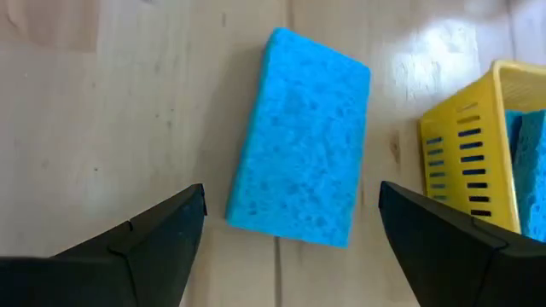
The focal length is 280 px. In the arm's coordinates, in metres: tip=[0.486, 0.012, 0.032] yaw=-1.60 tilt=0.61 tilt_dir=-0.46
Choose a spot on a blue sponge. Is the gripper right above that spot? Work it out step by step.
Blue sponge: at (298, 141)
Spot straight below the gripper: (280, 199)
Error right in the picture: about 0.008 m
Error up in the picture: about 0.027 m
Picture right, in the arm's axes = (cos(yaw), sin(yaw)) = (cos(-1.60), sin(-1.60)) = (-0.029, -1.000)
Picture up, in the arm's axes = (-sin(yaw), cos(yaw)) = (1.000, -0.029)
Move = error right * picture right + error up * picture up = 0.008 * (-0.029, -1.000) + 0.027 * (1.000, -0.029) = (0.027, -0.009) m
Target = tip + move = (0.486, 0.012) + (0.027, -0.009) = (0.513, 0.003) m
Distance to move = sqrt(0.027^2 + (-0.009)^2) = 0.028 m
Lined up (within 0.02 m)? 0.028 >= 0.02, so no
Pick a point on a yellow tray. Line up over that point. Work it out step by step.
Yellow tray: at (473, 145)
Spot straight below the gripper: (280, 199)
Error right in the picture: about 0.102 m
Error up in the picture: about 0.028 m
Picture right, in the arm's axes = (cos(yaw), sin(yaw)) = (cos(-1.60), sin(-1.60)) = (-0.029, -1.000)
Picture up, in the arm's axes = (-sin(yaw), cos(yaw)) = (1.000, -0.029)
Move = error right * picture right + error up * picture up = 0.102 * (-0.029, -1.000) + 0.028 * (1.000, -0.029) = (0.025, -0.103) m
Target = tip + move = (0.486, 0.012) + (0.025, -0.103) = (0.511, -0.091) m
Distance to move = sqrt(0.025^2 + (-0.103)^2) = 0.106 m
Lined up before the move (within 0.02 m)? 0.106 >= 0.02, so no
